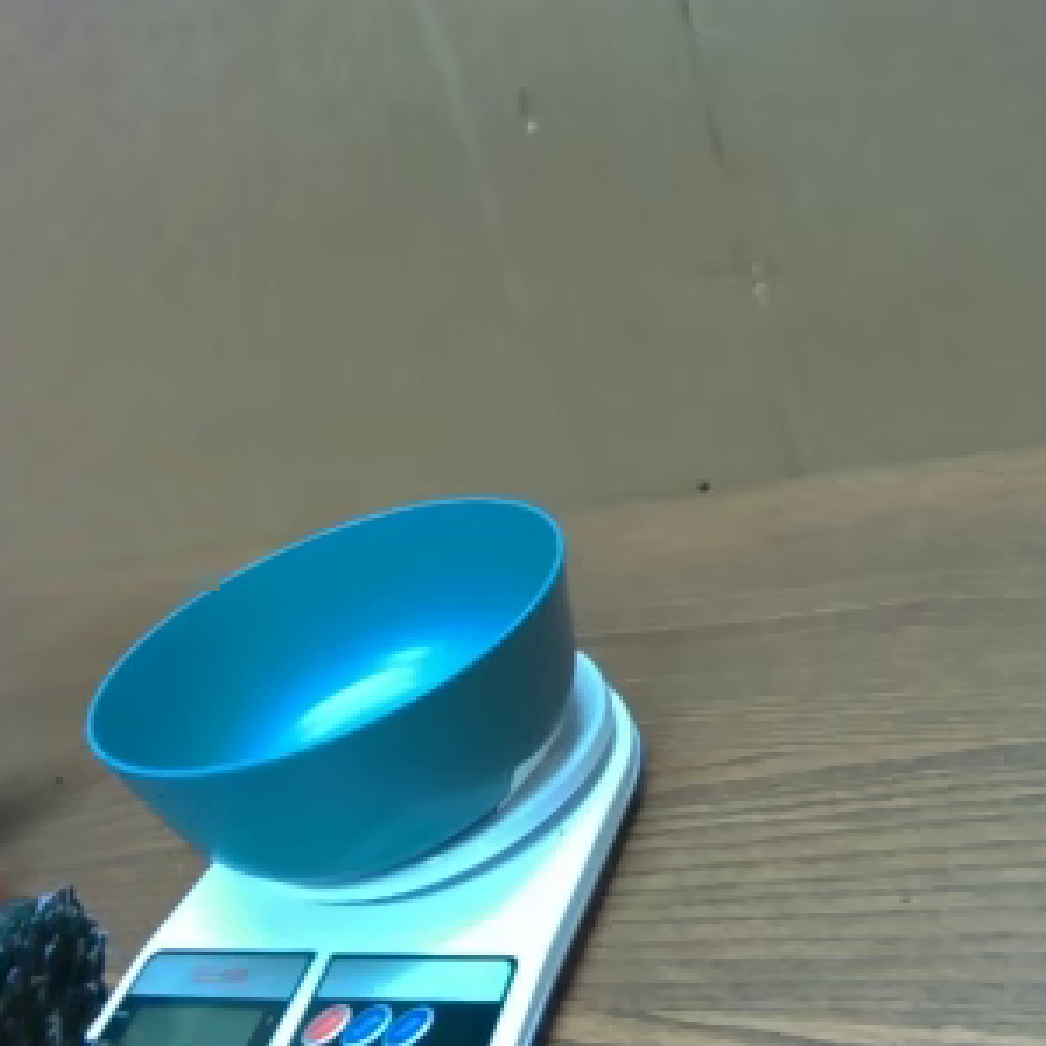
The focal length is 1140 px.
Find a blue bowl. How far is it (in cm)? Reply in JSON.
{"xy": [253, 718], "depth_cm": 43.9}
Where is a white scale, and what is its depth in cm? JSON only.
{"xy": [313, 1033], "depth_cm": 33.4}
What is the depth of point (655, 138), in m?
0.575
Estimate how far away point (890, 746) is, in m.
0.411
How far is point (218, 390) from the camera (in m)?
0.736
